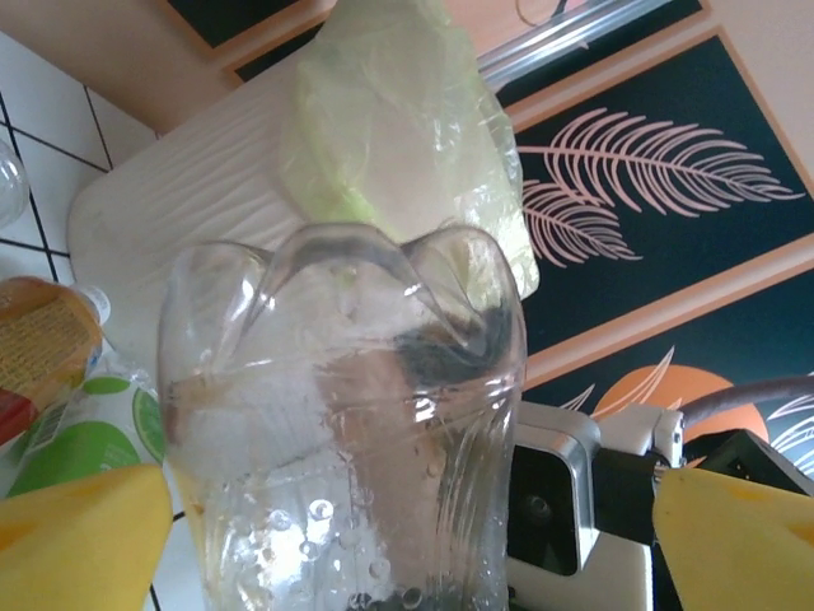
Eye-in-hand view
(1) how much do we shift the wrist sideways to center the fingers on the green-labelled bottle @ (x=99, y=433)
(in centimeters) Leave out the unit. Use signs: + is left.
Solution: +15.6
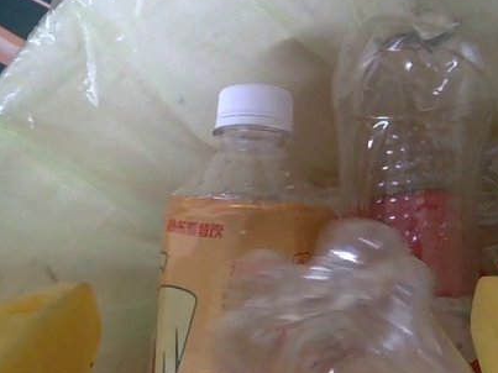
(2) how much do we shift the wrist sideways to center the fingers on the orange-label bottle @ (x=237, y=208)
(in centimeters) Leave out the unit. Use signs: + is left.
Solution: +1.4
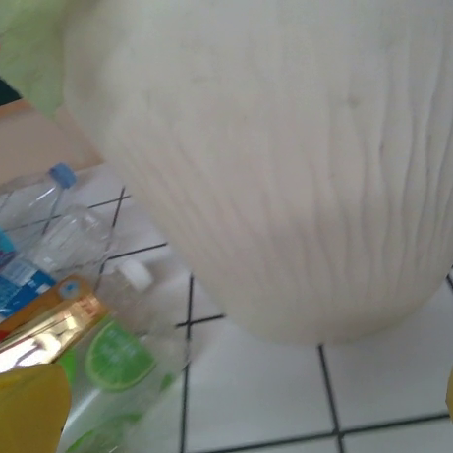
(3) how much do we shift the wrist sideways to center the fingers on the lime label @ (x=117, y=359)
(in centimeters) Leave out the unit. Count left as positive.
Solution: +8.5
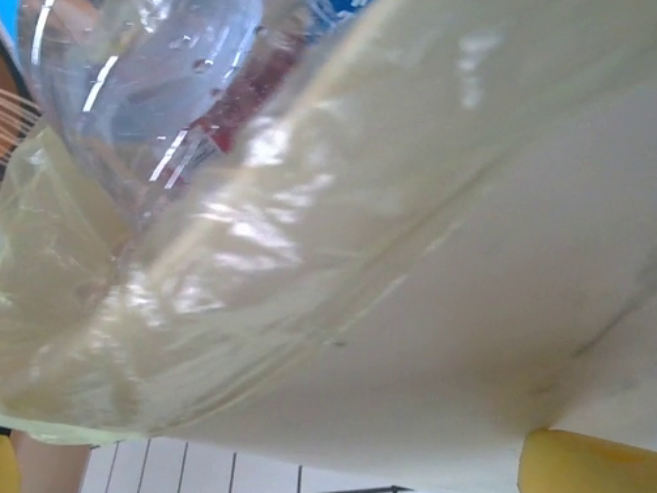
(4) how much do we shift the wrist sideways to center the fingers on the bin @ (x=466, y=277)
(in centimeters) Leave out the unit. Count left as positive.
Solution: -2.5
